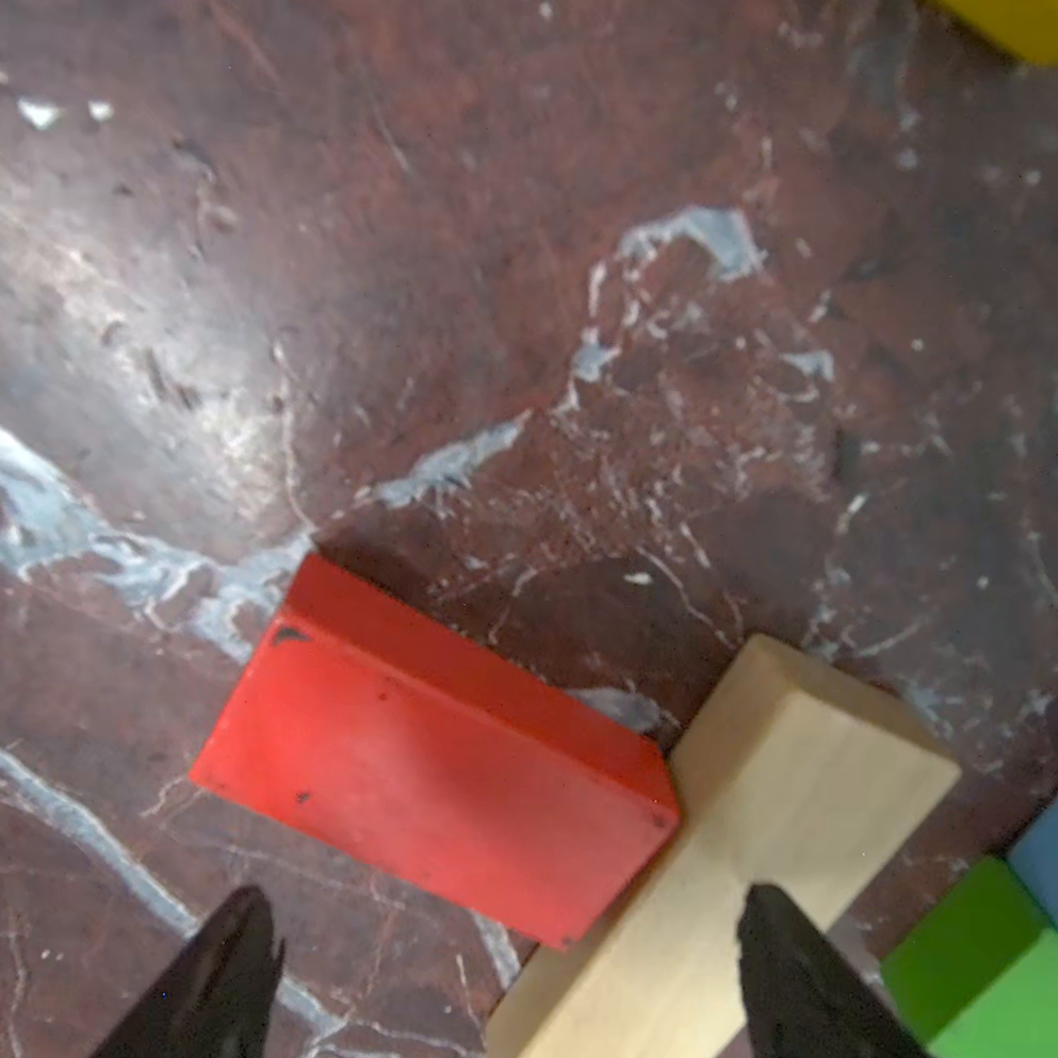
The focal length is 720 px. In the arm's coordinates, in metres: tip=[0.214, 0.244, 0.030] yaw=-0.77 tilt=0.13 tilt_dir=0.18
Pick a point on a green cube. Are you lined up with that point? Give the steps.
Green cube: at (1021, 1005)
Spot straight below the gripper: (505, 876)
Error right in the picture ≈ 0.083 m
Error up in the picture ≈ -0.028 m
Picture right, in the arm's axes = (cos(yaw), sin(yaw)) = (cos(-0.77), sin(-0.77)) = (0.718, -0.696)
Picture up, in the arm's axes = (-sin(yaw), cos(yaw)) = (0.696, 0.718)
Move = error right × picture right + error up × picture up = 0.083 × (0.718, -0.696) + (-0.028) × (0.696, 0.718) = (0.040, -0.078) m
Target = tip + move = (0.214, 0.244) + (0.040, -0.078) = (0.254, 0.166) m
Length of the move = √(0.040² + (-0.078)²) = 0.088 m
Lined up (within 0.02 m)? 0.088 ≥ 0.02, so no
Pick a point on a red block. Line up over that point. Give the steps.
Red block: at (395, 743)
Spot straight below the gripper: (505, 876)
Error right in the picture ≈ -0.014 m
Error up in the picture ≈ 0.021 m
Picture right, in the arm's axes = (cos(yaw), sin(yaw)) = (cos(-0.77), sin(-0.77)) = (0.718, -0.696)
Picture up, in the arm's axes = (-sin(yaw), cos(yaw)) = (0.696, 0.718)
Move = error right × picture right + error up × picture up = -0.014 × (0.718, -0.696) + 0.021 × (0.696, 0.718) = (0.005, 0.025) m
Target = tip + move = (0.214, 0.244) + (0.005, 0.025) = (0.219, 0.269) m
Length of the move = √(0.005² + 0.025²) = 0.025 m
Lined up before moving (within 0.02 m)? 0.025 ≥ 0.02, so no
